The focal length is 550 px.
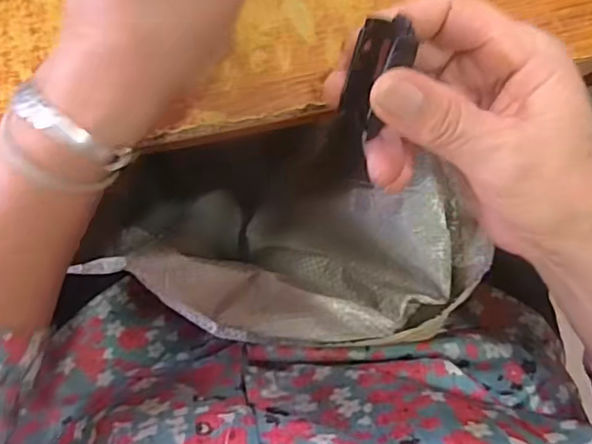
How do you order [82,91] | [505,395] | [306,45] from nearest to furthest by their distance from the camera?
[82,91], [306,45], [505,395]

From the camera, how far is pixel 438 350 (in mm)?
383

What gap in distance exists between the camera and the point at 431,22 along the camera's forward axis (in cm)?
20.8

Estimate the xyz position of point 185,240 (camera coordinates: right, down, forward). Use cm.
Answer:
(-7.3, 0.9, 37.3)

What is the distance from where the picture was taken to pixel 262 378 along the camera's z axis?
36.1 centimetres

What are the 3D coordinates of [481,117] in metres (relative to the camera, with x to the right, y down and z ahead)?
(0.070, -0.040, 0.199)

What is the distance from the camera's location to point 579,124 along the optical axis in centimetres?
19.9

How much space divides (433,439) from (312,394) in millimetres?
88

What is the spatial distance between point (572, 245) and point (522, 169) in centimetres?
4.4

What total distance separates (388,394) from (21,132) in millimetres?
223

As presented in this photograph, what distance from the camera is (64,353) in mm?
421

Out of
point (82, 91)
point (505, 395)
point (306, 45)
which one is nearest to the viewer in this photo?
point (82, 91)

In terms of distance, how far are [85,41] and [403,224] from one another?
0.25m

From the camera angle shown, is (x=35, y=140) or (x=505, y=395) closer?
(x=35, y=140)

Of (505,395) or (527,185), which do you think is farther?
(505,395)

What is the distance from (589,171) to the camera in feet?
0.66

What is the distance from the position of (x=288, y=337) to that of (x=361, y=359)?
0.163ft

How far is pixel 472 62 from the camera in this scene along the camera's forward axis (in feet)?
0.71

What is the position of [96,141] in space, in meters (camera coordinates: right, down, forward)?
(-0.075, -0.031, 0.203)

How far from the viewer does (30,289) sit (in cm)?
23.7

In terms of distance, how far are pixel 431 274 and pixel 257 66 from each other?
0.19m

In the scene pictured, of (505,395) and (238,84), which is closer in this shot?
(238,84)

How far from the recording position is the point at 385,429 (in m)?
0.28
